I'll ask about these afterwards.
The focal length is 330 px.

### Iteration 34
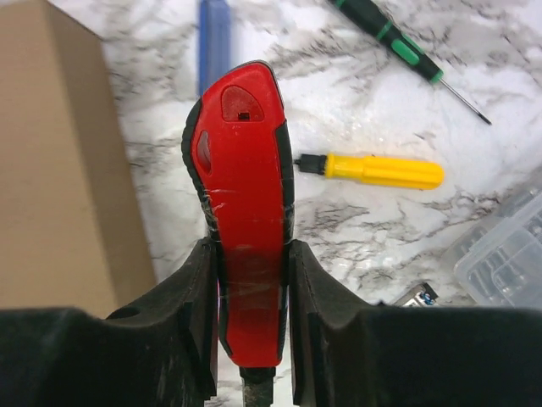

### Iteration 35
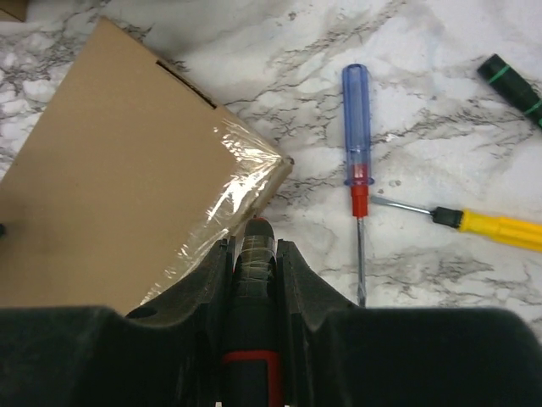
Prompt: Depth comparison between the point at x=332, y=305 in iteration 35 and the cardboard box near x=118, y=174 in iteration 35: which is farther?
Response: cardboard box near x=118, y=174 in iteration 35


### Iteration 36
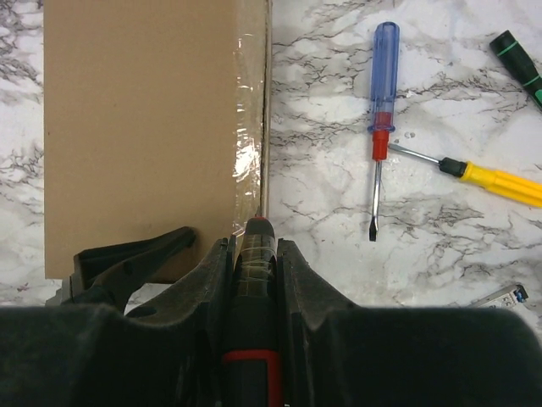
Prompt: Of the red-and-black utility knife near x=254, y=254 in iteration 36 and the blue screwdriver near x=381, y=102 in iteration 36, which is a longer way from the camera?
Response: blue screwdriver


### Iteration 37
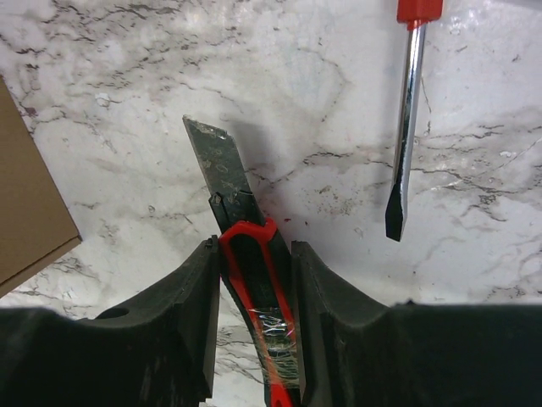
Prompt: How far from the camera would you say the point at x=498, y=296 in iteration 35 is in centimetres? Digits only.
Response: 25.8

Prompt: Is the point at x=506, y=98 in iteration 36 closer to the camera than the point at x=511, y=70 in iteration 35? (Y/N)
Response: N

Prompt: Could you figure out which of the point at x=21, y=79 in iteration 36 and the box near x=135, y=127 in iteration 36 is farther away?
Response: point at x=21, y=79 in iteration 36

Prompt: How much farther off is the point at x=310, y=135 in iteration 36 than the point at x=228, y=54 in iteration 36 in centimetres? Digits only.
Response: 5.7

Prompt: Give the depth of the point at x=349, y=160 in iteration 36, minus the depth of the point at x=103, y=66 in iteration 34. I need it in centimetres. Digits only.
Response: 7.4

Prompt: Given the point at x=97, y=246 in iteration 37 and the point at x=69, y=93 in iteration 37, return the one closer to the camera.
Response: point at x=69, y=93 in iteration 37

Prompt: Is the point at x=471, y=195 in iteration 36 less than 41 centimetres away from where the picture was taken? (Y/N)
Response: Y

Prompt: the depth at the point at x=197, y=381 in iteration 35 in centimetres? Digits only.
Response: 7.3

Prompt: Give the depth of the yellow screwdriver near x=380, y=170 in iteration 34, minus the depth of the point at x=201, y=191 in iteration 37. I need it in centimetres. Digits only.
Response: 6.7

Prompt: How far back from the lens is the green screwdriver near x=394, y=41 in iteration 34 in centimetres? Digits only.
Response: 22.2

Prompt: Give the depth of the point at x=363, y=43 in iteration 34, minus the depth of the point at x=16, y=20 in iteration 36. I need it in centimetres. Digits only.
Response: -10.0

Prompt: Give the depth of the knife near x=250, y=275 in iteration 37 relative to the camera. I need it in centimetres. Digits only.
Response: 14.2

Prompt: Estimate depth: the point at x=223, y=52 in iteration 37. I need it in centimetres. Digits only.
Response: 13.0

